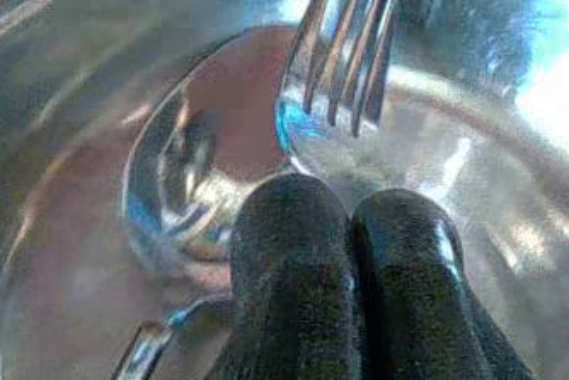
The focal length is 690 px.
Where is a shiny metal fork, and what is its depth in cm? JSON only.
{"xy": [344, 72], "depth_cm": 14.7}
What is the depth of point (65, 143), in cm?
15.0
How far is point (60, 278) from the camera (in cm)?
13.8
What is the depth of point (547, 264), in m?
0.150
